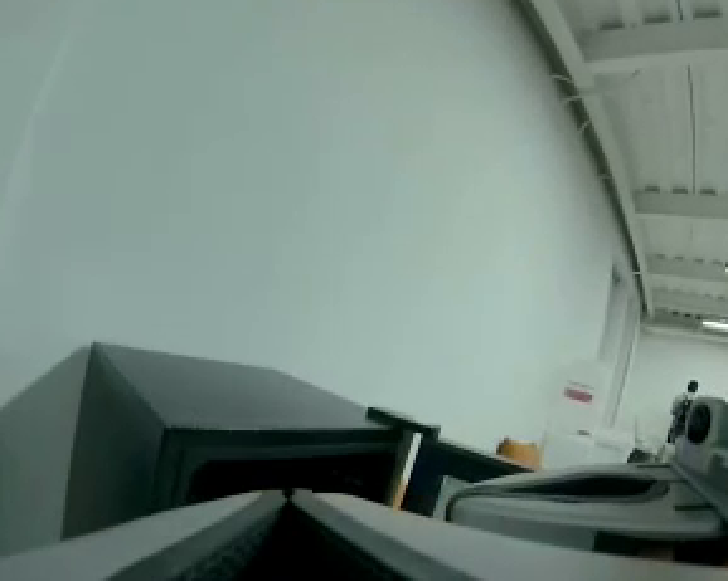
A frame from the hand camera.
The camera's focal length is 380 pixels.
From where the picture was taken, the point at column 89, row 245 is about 47.8 cm away.
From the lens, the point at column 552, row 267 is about 203.1 cm away.
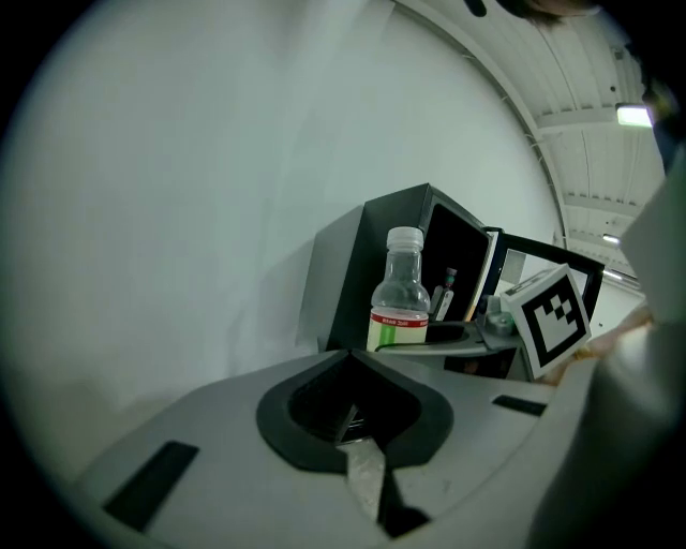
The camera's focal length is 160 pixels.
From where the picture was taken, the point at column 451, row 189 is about 74.9 cm away.
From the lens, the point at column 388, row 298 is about 16.4 cm away.
